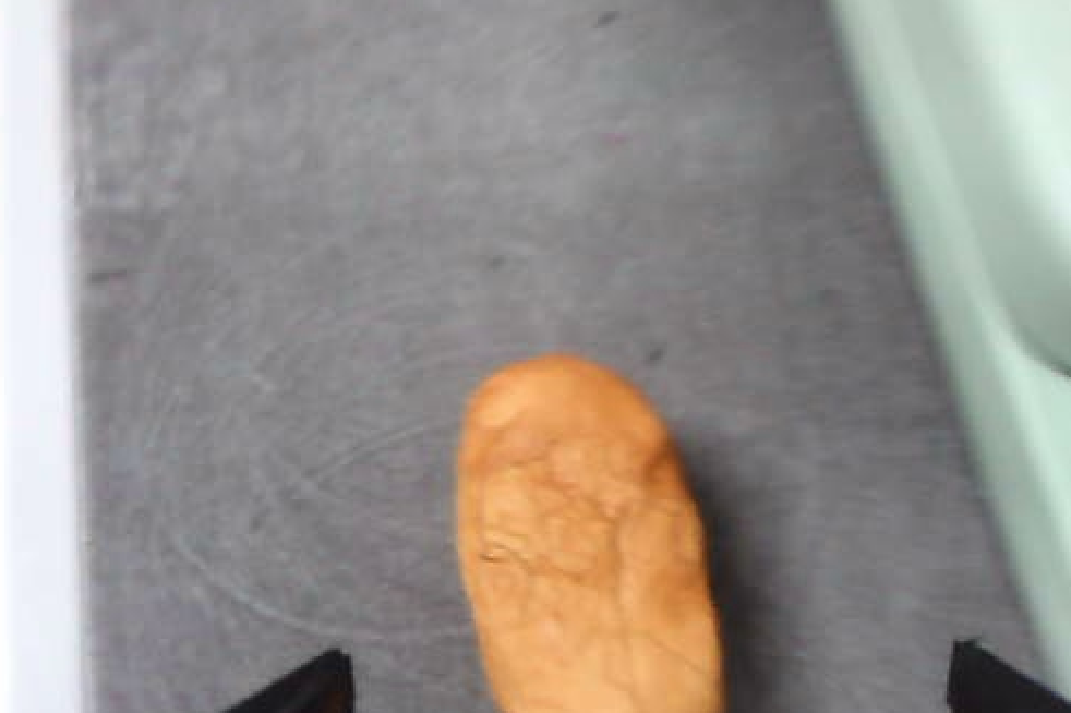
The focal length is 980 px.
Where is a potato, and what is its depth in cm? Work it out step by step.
Pixel: (585, 574)
Edges: (472, 607), (705, 548)
Size in the image = sqrt((705 - 472)^2 + (607 - 548)^2) = 240 px
Physical size: about 4.8 cm
Depth = focal length * physical size / size in the image = 980 * 4.8 / 240 = 19.6 cm
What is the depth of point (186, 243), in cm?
26.5
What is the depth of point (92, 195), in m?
0.268
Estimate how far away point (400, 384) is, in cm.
25.4
